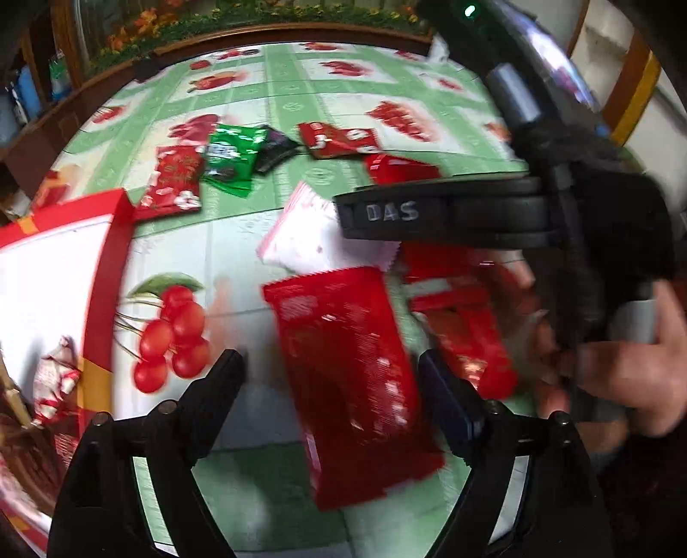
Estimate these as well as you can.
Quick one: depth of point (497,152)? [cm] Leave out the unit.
24.2
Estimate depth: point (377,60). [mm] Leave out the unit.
378
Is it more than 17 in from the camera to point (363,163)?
No.
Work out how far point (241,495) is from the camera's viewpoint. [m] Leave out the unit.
0.086
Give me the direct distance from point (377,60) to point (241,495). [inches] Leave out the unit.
24.3
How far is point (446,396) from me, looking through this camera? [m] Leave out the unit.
0.082
